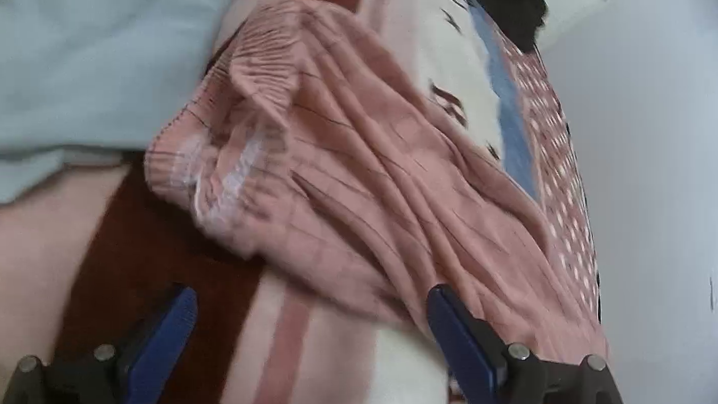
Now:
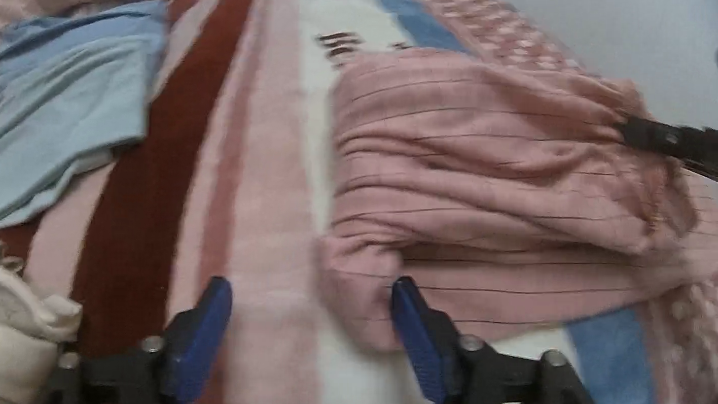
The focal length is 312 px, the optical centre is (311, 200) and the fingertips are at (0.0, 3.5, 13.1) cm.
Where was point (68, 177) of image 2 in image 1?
[39, 169]
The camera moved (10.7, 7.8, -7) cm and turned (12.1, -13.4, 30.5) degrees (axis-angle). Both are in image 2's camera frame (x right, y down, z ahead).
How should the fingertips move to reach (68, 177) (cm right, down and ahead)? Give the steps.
In image 1: (39, 169)
Lens distortion: too large to triangulate
Depth ~ 17.9 cm
Right of the camera ~ -18.1 cm
Down from the camera ~ -1.7 cm
Offset = (right, down, depth) - fingertips = (-18.1, -1.7, 17.9) - (0.0, 3.5, 13.1) = (-18.1, -5.2, 4.8) cm
Between the fingers? no
